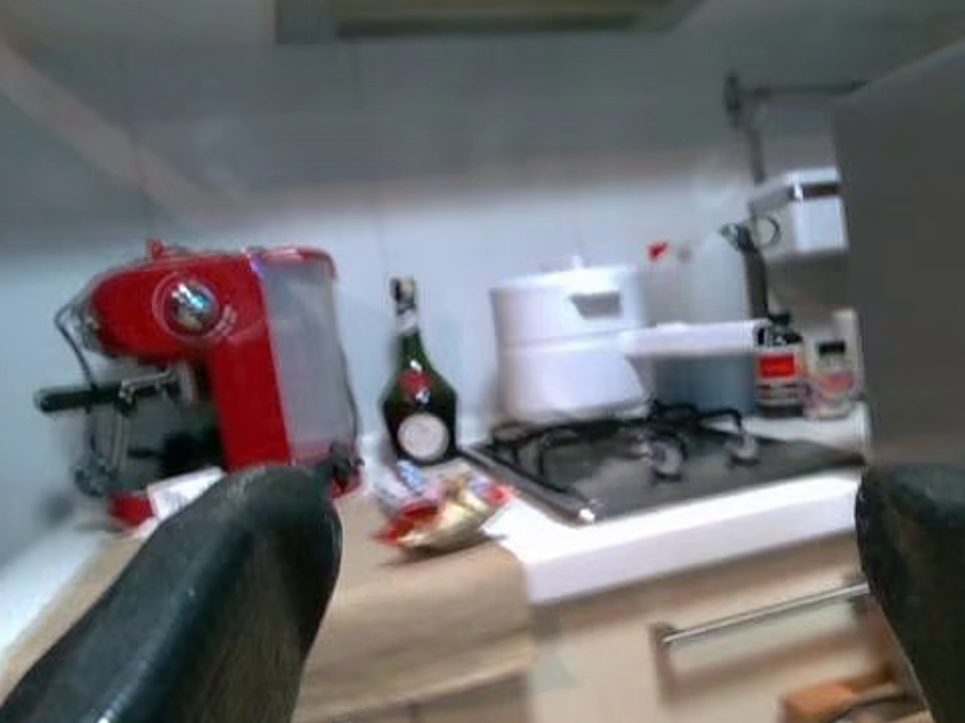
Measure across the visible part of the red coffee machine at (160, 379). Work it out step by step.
Physical size ~ 32.5 cm
Endpoints: (38, 398), (341, 352)
Size in pixels = sqrt((341 - 38)**2 + (398 - 352)**2) = 306 px
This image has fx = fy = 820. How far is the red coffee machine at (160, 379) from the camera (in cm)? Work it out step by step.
Distance = focal length * physical size / size in pixels = 820 * 32.5 / 306 = 87.1 cm
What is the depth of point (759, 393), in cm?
105.2
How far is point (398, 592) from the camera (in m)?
0.573
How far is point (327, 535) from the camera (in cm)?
9.7
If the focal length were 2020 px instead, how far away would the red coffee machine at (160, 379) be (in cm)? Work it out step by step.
Distance = focal length * physical size / size in pixels = 2020 * 32.5 / 306 = 214.5 cm
